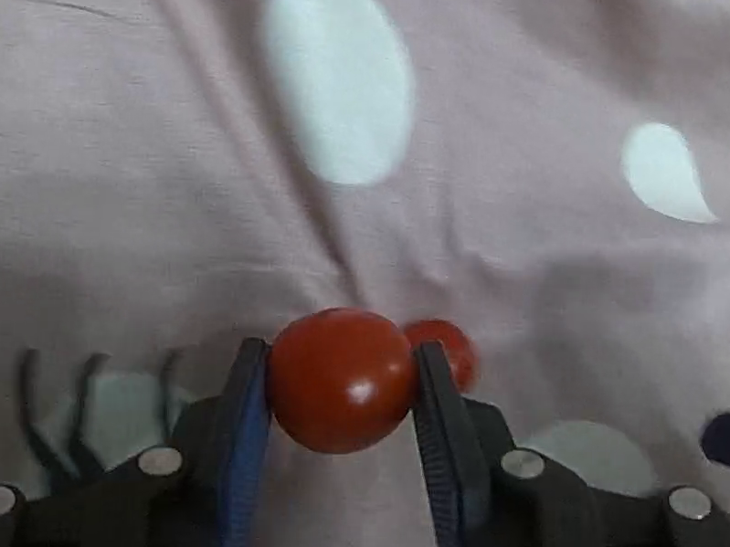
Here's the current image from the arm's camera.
- Which is the closer of the two, the pink dotted cloth or the large red tomato?
- the large red tomato
- Do you know how wide the large red tomato is, in centimeters?
- 3.0cm
- Could you tell me how far apart the large red tomato at pixel [341, 378] and the pink dotted cloth at pixel [165, 77] really are, in centimeters?
- 10.5cm
